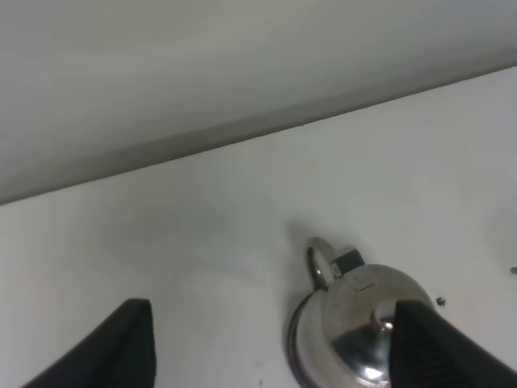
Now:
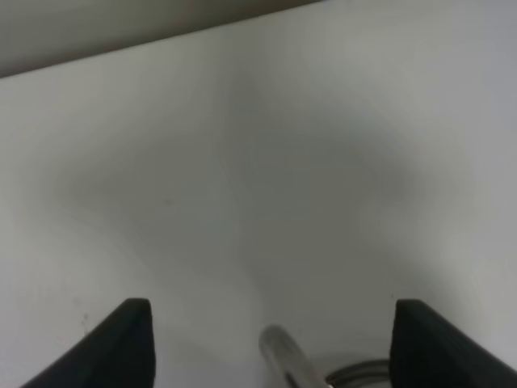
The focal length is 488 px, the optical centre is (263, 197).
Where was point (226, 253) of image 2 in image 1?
[280, 252]
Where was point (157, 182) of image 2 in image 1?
[243, 220]
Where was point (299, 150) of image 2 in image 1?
[311, 204]
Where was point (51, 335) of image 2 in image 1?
[197, 292]
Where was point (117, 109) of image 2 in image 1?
[220, 187]
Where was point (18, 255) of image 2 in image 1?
[177, 255]
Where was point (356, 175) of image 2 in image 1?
[339, 215]
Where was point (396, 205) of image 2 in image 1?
[360, 229]
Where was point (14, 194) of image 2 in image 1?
[172, 227]
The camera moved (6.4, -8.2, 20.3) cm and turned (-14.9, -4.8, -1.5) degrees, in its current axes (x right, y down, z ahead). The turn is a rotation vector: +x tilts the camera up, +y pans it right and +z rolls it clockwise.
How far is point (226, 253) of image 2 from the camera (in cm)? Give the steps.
Match in image 1: (280, 252)
Lens distortion: small
Corrected for the turn = (280, 252) rotated by (14.9, 4.8, 1.5) degrees = (322, 125)
Parallax in y = 125 - 253 = -128 px
Pixels from centre = 125 - 197 = -72 px
Depth = (focal length × move down - pixels from centre × move ahead) / parallax = (488 × (-8.2) - (-72) × 20.3) / (-128) = (-4001.6 - (-1461.6)) / (-128) = -2540 / (-128) = 19.8 cm
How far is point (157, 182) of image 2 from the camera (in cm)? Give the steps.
Match in image 1: (243, 220)
Lens distortion: small
Corrected for the turn = (243, 220) rotated by (14.9, 4.8, 1.5) degrees = (285, 91)
Parallax in x = 285 - 157 = 128 px
Pixels from centre = 285 - 263 = 22 px
Depth = (focal length × move right - pixels from centre × move ahead) / parallax = (488 × 6.4 - 22 × 20.3) / 128 = (3123.2 - 446.6) / 128 = 2676.6 / 128 = 20.9 cm
